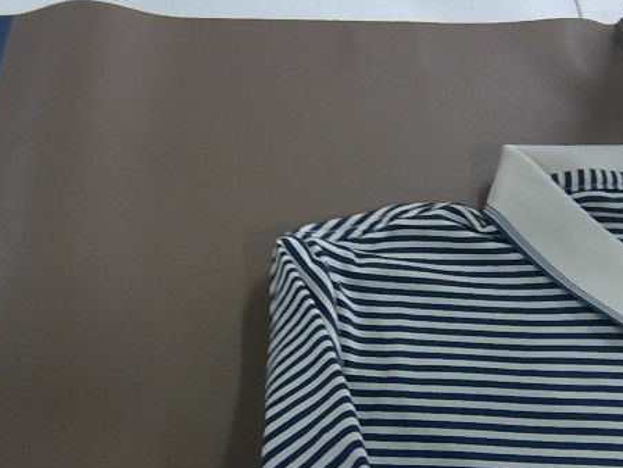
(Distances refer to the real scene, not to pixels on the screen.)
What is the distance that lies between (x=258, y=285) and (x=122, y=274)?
0.210 ft

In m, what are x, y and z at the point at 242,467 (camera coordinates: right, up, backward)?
(-0.029, -0.097, -0.267)

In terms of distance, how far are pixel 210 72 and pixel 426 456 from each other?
23.6 cm

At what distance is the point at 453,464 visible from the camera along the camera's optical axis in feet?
0.876

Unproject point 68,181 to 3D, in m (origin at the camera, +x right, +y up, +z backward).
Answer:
(-0.122, 0.026, -0.333)

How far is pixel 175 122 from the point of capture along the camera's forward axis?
0.352m

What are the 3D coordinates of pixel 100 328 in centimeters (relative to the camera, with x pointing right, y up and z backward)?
(-9.5, -4.3, -29.6)

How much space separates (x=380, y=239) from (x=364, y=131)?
69 mm

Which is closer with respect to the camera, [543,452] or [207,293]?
[543,452]

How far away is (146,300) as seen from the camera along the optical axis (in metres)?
0.303

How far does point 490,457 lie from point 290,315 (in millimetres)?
105

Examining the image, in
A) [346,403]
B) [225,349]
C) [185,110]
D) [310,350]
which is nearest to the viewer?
[346,403]

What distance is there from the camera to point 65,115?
35.2 centimetres

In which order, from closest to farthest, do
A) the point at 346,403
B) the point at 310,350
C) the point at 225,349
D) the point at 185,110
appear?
the point at 346,403
the point at 310,350
the point at 225,349
the point at 185,110

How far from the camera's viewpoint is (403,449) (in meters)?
0.270

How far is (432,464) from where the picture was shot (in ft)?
0.876

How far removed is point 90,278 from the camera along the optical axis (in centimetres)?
30.8

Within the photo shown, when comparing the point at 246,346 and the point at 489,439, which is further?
the point at 246,346

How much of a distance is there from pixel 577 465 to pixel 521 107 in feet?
0.643

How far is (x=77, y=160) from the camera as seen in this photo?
33.9 cm

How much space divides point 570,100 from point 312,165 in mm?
156

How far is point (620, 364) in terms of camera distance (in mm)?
289

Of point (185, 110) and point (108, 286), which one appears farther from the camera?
point (185, 110)
